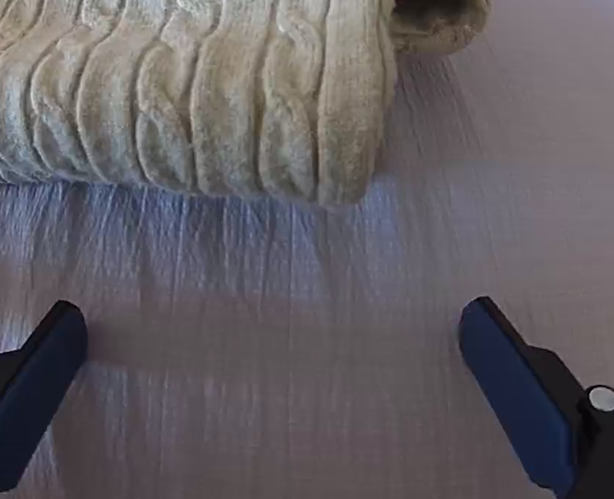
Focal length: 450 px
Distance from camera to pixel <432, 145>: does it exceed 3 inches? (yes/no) yes
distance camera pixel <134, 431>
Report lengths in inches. about 4.1 inches
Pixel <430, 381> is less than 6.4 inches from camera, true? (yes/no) yes
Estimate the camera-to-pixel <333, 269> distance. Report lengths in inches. about 4.9 inches
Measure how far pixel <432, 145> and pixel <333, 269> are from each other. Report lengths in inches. about 2.2 inches
